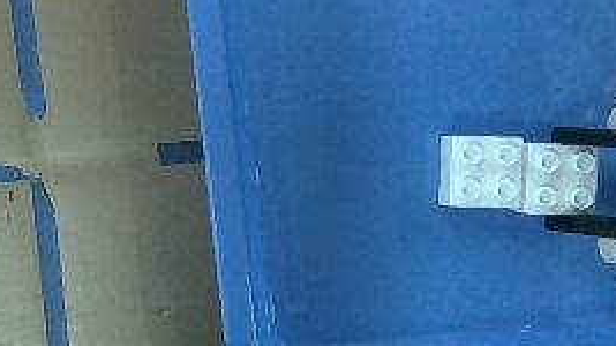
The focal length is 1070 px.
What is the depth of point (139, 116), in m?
0.501
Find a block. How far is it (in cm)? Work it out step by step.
Position in the image: (487, 174)
Edge pixels: (441, 169), (595, 181)
Apparent span = sqrt((595 - 441)^2 + (181 - 169)^2) = 154 px
True span: about 6.9 cm
Distance from the camera = focal length * true span / apparent span = 1070 * 6.9 / 154 = 47.9 cm
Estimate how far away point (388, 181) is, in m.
0.501
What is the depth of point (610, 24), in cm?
49.6
